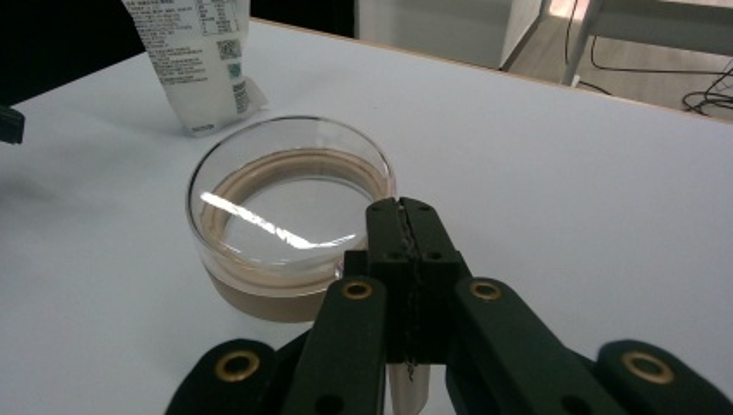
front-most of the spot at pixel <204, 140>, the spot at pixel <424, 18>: spot at pixel <204, 140>
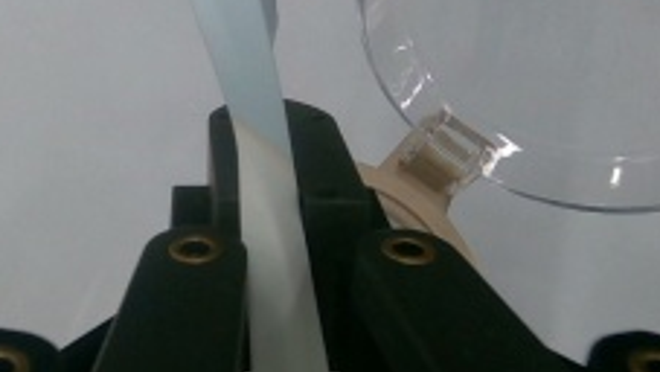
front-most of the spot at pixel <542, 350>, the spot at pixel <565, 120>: spot at pixel <542, 350>
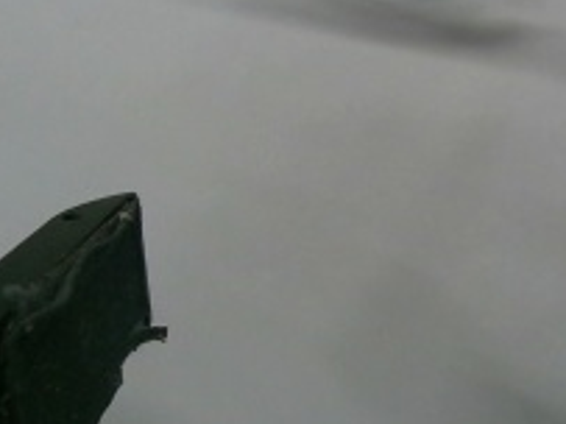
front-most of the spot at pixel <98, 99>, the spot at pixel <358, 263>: spot at pixel <358, 263>
